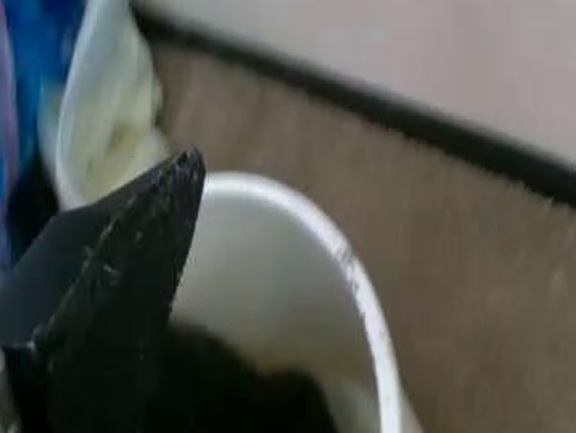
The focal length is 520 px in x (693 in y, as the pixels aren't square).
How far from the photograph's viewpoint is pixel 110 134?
74.1 cm

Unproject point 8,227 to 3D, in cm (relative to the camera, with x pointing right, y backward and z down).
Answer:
(-37.8, -76.9, 0.9)

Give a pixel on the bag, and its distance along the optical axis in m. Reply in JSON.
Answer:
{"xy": [237, 417], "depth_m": 0.483}

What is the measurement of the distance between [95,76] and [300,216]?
0.50 m

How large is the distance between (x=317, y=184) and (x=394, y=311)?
0.565ft

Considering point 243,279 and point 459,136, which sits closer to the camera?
point 243,279

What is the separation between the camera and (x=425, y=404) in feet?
1.71

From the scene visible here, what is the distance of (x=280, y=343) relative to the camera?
17.76 inches

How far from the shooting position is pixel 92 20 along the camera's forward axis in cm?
73.1

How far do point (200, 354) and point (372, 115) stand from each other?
0.33 meters

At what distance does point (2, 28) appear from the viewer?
2.306 feet

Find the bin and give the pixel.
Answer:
(353, 295)

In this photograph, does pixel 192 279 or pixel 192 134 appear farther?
pixel 192 134

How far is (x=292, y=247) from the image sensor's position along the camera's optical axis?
1.170 feet

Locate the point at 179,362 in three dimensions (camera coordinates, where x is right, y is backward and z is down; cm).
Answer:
(-8.8, -45.7, 9.0)

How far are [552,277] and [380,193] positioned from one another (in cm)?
21.1

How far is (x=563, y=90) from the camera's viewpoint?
16.80 inches

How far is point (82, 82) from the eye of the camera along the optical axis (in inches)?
28.49

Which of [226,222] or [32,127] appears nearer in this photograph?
[226,222]
